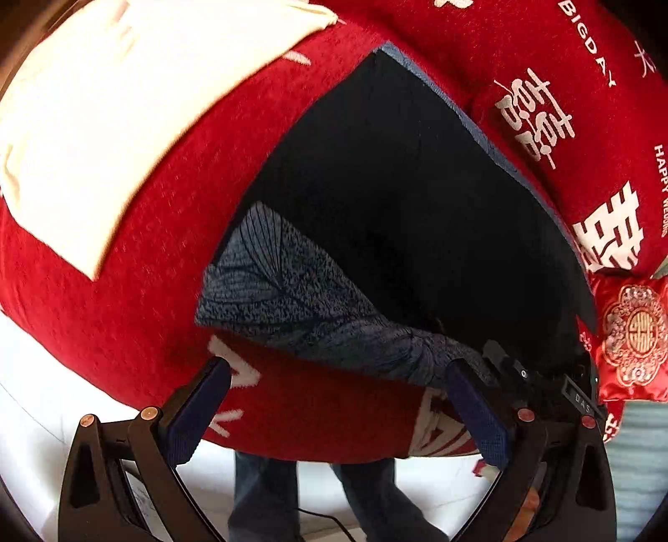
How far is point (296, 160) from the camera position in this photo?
0.13 m

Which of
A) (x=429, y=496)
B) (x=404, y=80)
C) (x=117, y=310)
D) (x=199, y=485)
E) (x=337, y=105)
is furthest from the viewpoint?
(x=429, y=496)

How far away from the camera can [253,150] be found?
0.427ft

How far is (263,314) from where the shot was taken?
0.381 feet

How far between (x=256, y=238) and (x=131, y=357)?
0.10 metres

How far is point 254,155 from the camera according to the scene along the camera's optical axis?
130 millimetres

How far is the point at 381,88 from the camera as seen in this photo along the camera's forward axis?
179 millimetres

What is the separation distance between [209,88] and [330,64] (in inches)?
4.65

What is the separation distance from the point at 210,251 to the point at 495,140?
1.541ft

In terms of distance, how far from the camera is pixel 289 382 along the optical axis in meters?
0.14

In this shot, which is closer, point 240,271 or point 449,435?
point 240,271

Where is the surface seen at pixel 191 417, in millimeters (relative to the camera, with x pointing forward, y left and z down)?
(73, 52, 48)

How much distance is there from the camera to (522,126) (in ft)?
0.94

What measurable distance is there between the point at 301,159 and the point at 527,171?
0.47 m

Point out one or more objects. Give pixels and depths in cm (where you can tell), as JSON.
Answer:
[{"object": "white cloth", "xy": [125, 104]}, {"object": "red embroidered cushion", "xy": [634, 333]}, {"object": "red bedspread", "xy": [125, 312], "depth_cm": 10.5}]

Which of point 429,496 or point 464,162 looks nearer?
point 464,162

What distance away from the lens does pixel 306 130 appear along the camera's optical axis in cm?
13.5

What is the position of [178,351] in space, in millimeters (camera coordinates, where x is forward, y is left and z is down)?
(118, 85, 37)
